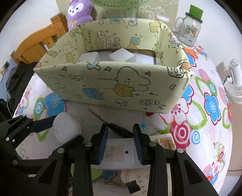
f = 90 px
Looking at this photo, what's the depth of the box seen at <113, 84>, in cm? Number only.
8.5
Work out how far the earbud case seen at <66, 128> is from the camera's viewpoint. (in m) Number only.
0.116
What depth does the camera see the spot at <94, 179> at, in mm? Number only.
108
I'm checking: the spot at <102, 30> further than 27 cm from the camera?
No
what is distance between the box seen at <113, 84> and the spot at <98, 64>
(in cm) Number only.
2.4
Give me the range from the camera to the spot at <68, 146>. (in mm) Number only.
95
